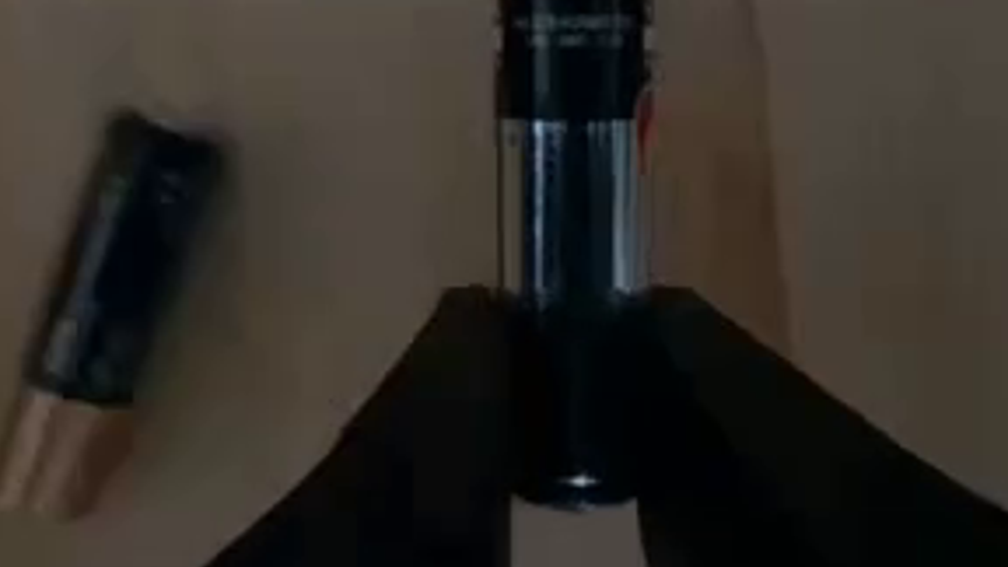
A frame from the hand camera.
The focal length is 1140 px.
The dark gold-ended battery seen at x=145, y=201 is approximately 1.4 centimetres in width.
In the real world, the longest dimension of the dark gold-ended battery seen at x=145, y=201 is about 5.2 centimetres.
